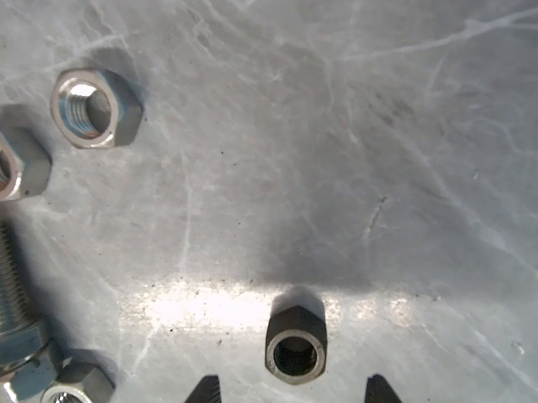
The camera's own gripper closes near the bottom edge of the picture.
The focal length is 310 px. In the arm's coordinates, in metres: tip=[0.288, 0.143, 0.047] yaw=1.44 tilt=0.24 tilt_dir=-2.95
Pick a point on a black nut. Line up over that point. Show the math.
Black nut: pixel (294, 351)
Going straight down, the gripper lands at: (294, 345)
Gap right in the image ≈ 0.000 m
Gap up in the image ≈ -0.008 m
Image right, in the arm's axes = (cos(yaw), sin(yaw)) = (cos(1.44), sin(1.44)) = (0.130, 0.991)
Image up, in the arm's axes = (-sin(yaw), cos(yaw)) = (-0.991, 0.130)
Move = gap right · image right + gap up · image up = 0.000 · (0.130, 0.991) + (-0.008) · (-0.991, 0.130) = (0.008, -0.001) m
Target = tip + move = (0.288, 0.143) + (0.008, -0.001) = (0.296, 0.142) m
Length of the move = √(0.008² + (-0.001)²) = 0.008 m
Already lined up (within 0.02 m)? 0.008 < 0.02, so yes
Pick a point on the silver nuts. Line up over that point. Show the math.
Silver nuts: pixel (95, 107)
Going straight down, the gripper lands at: (294, 345)
Gap right in the image ≈ -0.072 m
Gap up in the image ≈ 0.080 m
Image right, in the arm's axes = (cos(yaw), sin(yaw)) = (cos(1.44), sin(1.44)) = (0.130, 0.991)
Image up, in the arm's axes = (-sin(yaw), cos(yaw)) = (-0.991, 0.130)
Move = gap right · image right + gap up · image up = -0.072 · (0.130, 0.991) + 0.080 · (-0.991, 0.130) = (-0.089, -0.061) m
Target = tip + move = (0.288, 0.143) + (-0.089, -0.061) = (0.199, 0.082) m
Length of the move = √((-0.089)² + (-0.061)²) = 0.108 m
Already lined up (within 0.02 m)? 0.108 ≥ 0.02, so no
